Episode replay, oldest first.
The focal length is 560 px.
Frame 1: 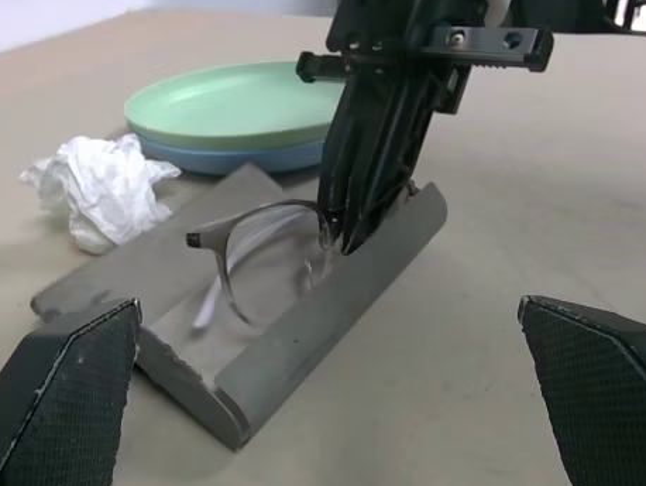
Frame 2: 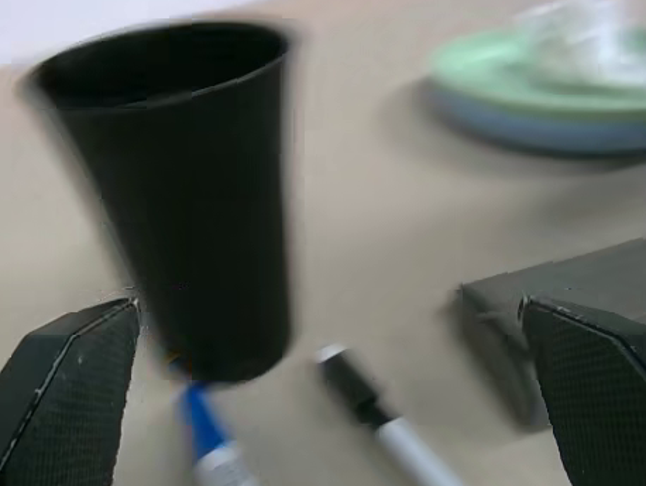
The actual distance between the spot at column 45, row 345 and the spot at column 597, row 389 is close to 77 mm.
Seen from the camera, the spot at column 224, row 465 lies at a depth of 174 mm.
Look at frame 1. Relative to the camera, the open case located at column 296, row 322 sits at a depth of 218 mm.
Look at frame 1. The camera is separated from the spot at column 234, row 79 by 528 mm.
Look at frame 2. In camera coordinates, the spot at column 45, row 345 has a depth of 70 mm.
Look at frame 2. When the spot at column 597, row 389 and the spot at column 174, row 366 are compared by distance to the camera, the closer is the spot at column 597, row 389.
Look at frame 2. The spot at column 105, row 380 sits 82 mm from the camera.
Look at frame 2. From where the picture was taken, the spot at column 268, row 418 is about 195 mm away.
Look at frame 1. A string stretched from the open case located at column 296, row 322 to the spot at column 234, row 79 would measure 369 mm.
